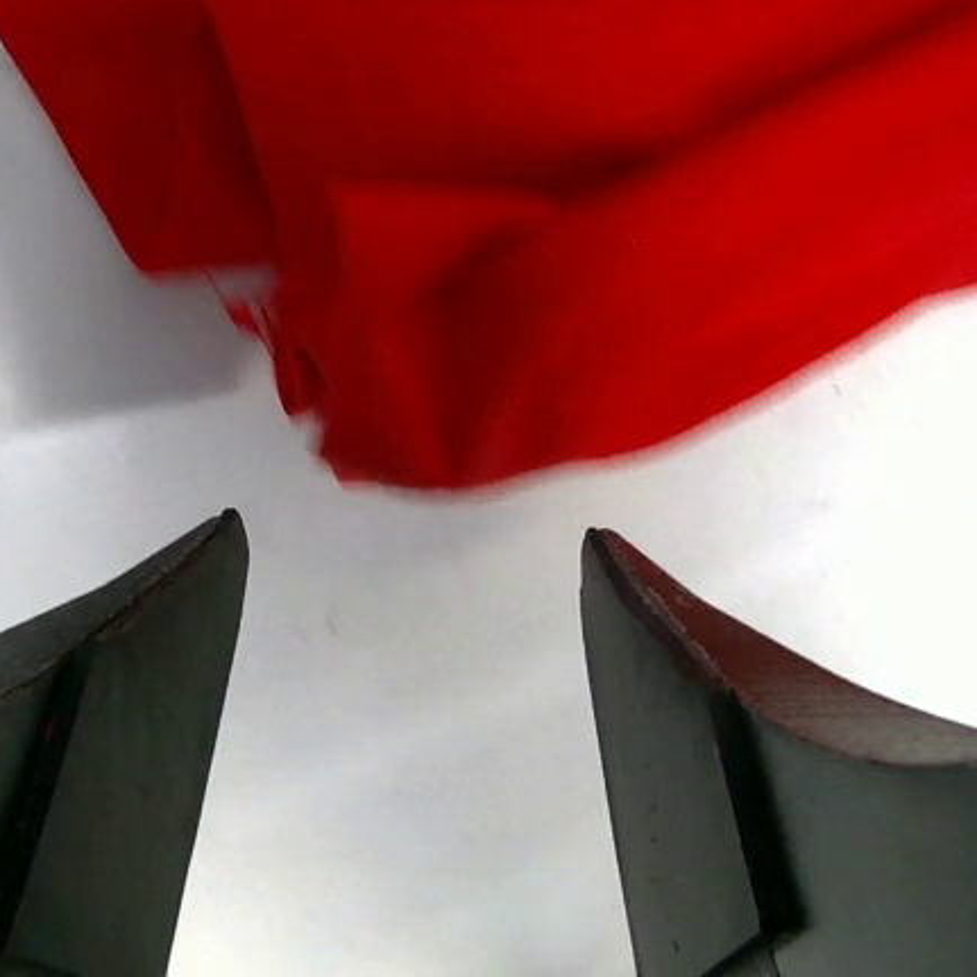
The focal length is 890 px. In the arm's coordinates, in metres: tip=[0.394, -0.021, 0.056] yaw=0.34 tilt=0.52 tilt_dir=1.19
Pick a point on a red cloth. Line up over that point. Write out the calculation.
Red cloth: at (574, 162)
Where the gripper would land: (345, 423)
Error right in the picture: about 0.043 m
Error up in the picture: about 0.054 m
Picture right, in the arm's axes = (cos(yaw), sin(yaw)) = (cos(0.34), sin(0.34)) = (0.943, 0.333)
Picture up, in the arm's axes = (-sin(yaw), cos(yaw)) = (-0.333, 0.943)
Move = error right * picture right + error up * picture up = 0.043 * (0.943, 0.333) + 0.054 * (-0.333, 0.943) = (0.023, 0.065) m
Target = tip + move = (0.394, -0.021) + (0.023, 0.065) = (0.417, 0.044) m
Distance to move = sqrt(0.023^2 + 0.065^2) = 0.069 m
Lined up before the move (within 0.02 m)? 0.069 >= 0.02, so no
